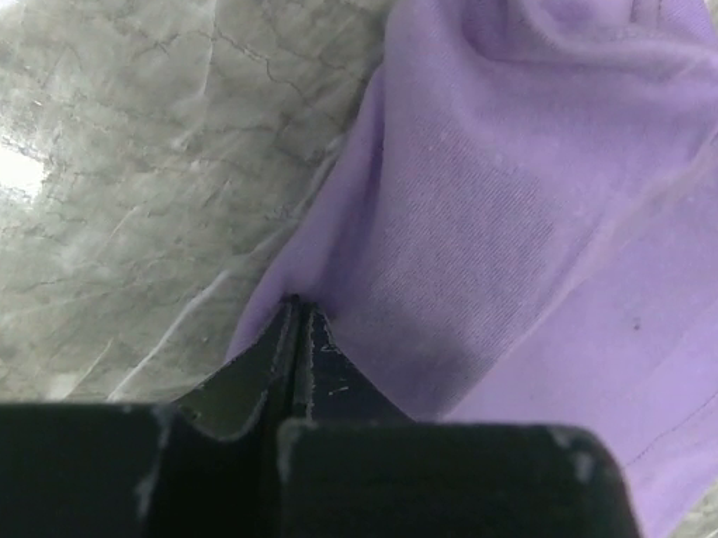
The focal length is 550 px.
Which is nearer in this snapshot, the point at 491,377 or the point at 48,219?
the point at 48,219

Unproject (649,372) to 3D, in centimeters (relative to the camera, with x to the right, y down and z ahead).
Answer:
(10.3, 3.7, 20.3)

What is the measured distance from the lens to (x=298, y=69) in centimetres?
12.6

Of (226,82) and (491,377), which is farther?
(491,377)

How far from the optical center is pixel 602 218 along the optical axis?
0.129 m

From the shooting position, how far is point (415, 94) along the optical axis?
125 millimetres

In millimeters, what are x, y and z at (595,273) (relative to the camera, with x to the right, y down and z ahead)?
(71, 1, 170)

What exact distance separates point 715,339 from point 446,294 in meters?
0.128

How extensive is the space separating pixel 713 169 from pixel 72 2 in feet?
0.556

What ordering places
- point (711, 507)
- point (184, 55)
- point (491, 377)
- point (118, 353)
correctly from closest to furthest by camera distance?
point (184, 55)
point (118, 353)
point (491, 377)
point (711, 507)

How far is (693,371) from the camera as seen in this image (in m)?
0.210

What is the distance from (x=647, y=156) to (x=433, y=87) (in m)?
0.054

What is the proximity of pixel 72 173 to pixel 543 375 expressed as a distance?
0.152 m

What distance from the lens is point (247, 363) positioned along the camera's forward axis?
0.324ft

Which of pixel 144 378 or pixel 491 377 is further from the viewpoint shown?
pixel 491 377

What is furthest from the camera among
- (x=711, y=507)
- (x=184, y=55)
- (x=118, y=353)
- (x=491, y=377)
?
(x=711, y=507)

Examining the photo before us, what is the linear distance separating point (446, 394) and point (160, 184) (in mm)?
92

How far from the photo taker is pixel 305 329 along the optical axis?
0.122 m

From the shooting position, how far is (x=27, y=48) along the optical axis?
0.350ft

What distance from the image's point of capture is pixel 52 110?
0.113m

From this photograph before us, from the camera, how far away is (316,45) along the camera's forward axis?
0.125m

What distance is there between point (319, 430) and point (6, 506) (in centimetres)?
1.8

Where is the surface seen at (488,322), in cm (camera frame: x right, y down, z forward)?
(3.2, 1.3, 13.8)
